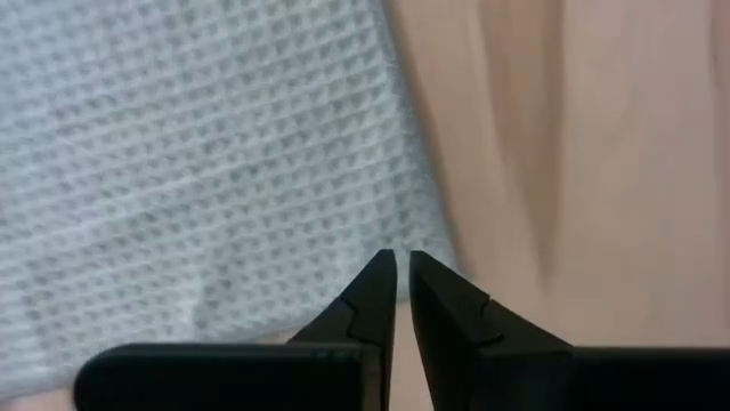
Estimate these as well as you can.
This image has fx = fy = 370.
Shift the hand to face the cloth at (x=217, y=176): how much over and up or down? 2.8in left, 0.6in up
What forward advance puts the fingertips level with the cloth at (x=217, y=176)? around 2.0in
